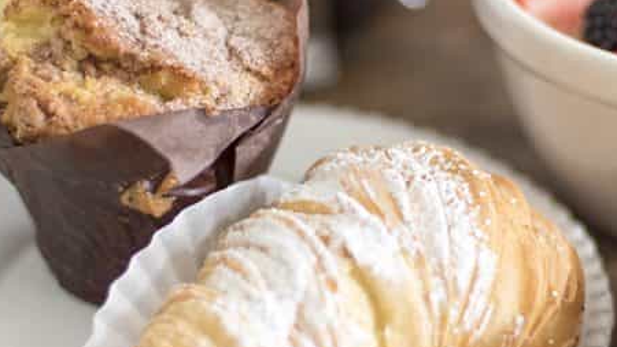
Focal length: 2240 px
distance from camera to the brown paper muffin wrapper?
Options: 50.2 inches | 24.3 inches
24.3 inches
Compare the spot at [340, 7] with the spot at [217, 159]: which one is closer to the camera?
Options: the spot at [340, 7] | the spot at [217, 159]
the spot at [217, 159]
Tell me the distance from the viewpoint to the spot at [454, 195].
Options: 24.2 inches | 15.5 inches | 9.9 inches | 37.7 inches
24.2 inches
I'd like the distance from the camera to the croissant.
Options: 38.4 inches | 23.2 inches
23.2 inches
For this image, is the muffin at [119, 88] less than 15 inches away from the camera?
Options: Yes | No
No
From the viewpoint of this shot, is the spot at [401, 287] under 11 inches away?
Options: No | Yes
No
